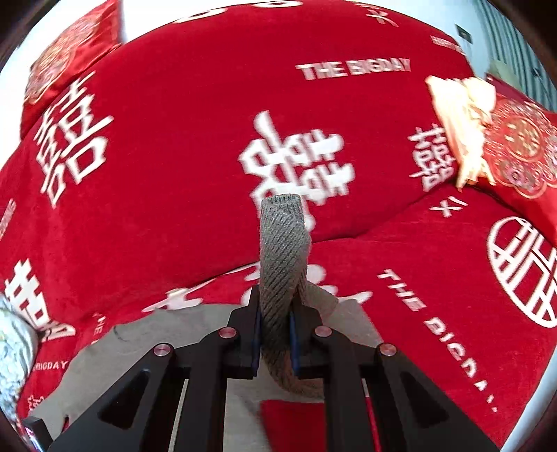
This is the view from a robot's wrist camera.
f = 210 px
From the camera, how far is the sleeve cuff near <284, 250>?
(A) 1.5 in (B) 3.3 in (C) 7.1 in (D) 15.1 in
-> B
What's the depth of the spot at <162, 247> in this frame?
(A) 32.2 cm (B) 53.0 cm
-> A
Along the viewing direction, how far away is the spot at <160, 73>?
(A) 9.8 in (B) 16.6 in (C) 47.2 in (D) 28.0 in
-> A
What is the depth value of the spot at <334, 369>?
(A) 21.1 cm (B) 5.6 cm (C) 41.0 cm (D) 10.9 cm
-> B
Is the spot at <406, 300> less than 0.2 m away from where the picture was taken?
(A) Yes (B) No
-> B
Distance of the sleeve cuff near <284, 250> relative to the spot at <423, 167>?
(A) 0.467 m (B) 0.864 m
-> A
